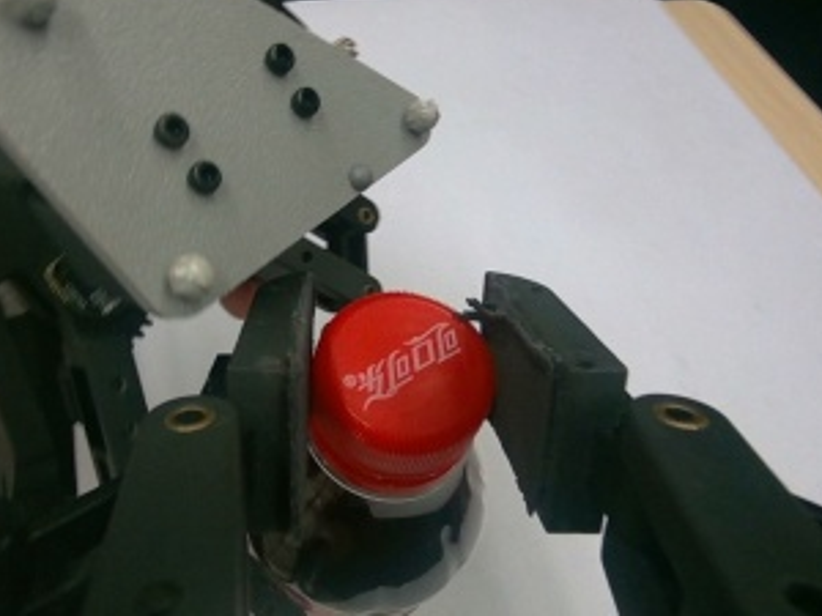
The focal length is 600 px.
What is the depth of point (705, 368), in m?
0.33
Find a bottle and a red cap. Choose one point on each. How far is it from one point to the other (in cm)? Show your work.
Bottle: at (376, 546), depth ~ 12.7 cm
Red cap: at (404, 368), depth ~ 10.9 cm
Offset in the image plane ~ 4.1 cm
Depth offset = 12.7 - 10.9 = 1.8 cm
Distance = sqrt(offset in the image plane**2 + depth offset**2) = sqrt(4.1**2 + 1.8**2) = 4.5 cm
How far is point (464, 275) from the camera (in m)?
0.34
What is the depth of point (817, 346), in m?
0.34
